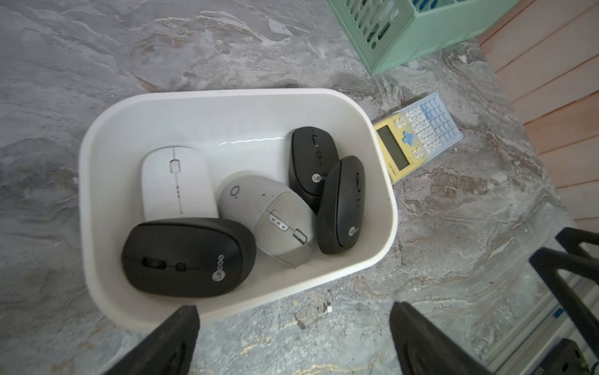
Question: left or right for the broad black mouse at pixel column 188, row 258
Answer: left

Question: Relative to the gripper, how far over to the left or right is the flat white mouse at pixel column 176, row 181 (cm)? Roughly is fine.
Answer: 10 centimeters left

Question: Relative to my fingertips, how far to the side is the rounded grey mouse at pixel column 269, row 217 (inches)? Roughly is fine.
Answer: 1 inch left

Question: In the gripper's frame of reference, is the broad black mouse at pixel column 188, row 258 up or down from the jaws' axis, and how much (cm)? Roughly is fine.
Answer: 2 centimeters down

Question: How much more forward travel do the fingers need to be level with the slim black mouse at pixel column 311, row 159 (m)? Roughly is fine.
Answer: around 0.16 meters

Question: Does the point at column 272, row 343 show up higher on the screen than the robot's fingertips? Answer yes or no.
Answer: no

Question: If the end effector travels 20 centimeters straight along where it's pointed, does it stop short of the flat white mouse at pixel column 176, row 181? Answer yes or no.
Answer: no

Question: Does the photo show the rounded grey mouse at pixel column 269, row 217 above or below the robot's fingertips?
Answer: above

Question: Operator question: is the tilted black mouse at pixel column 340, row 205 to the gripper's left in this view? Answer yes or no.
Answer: no

